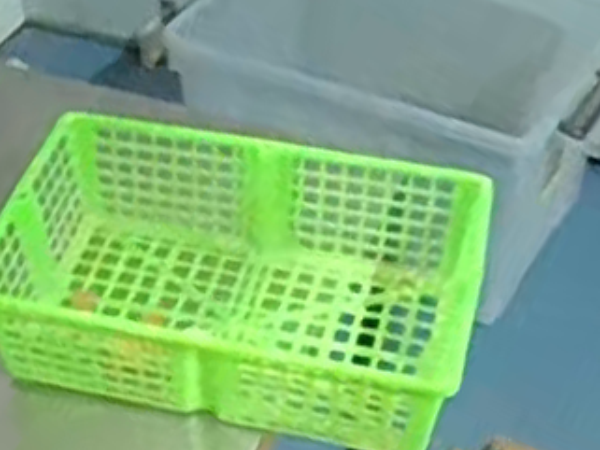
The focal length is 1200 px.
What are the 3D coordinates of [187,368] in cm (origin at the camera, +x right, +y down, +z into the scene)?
(-7.4, 9.5, 79.1)

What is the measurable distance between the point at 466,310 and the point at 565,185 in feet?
2.797

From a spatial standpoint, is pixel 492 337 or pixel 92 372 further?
pixel 492 337

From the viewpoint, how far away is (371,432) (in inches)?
31.66

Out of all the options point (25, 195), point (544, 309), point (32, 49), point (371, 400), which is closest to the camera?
point (371, 400)

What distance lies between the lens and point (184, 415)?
2.706 feet

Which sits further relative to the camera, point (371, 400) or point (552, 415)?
point (552, 415)

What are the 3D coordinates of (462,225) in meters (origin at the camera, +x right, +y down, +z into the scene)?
(0.118, 0.000, 0.895)

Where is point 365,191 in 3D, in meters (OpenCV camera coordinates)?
(0.048, -0.025, 0.902)

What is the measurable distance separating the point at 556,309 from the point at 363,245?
1104 mm

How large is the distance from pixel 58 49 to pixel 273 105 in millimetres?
792

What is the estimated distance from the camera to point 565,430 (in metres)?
2.073

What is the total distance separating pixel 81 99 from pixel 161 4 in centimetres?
102.6

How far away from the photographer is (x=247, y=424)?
82.0 centimetres

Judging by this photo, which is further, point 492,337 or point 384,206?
point 492,337

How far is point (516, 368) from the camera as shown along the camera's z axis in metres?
2.038

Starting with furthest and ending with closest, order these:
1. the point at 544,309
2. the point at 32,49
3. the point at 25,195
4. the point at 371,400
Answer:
the point at 32,49 → the point at 544,309 → the point at 25,195 → the point at 371,400

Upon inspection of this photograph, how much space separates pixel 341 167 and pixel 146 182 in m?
0.156

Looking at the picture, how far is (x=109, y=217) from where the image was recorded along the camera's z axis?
95.0 centimetres

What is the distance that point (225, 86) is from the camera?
1649mm

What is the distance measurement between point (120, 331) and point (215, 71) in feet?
2.979

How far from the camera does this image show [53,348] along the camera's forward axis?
812 millimetres
